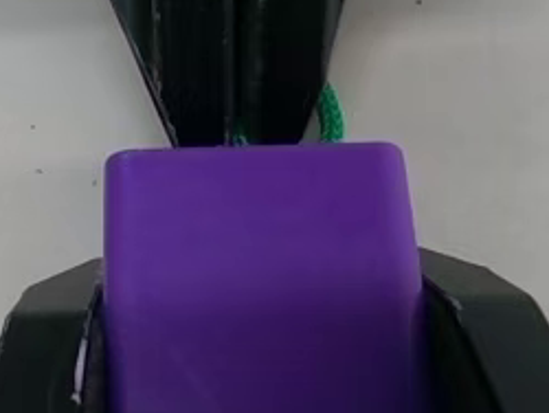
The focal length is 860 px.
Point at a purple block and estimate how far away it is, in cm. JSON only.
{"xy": [262, 302], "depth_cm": 7.8}
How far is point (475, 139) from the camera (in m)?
0.106
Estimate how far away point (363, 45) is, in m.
0.110
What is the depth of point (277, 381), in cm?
7.6
